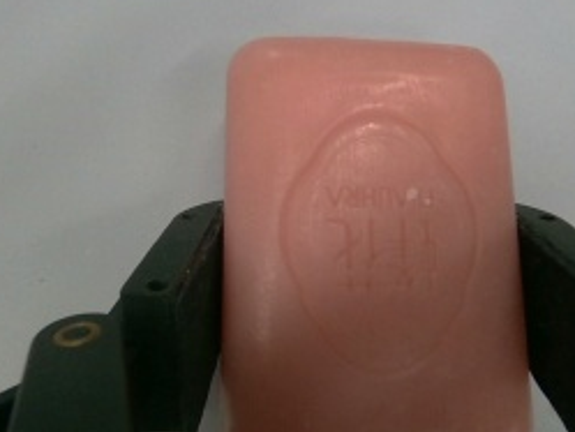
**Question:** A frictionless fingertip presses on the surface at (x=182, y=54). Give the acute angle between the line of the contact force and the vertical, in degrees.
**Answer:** 0

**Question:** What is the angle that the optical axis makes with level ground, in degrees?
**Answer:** 80

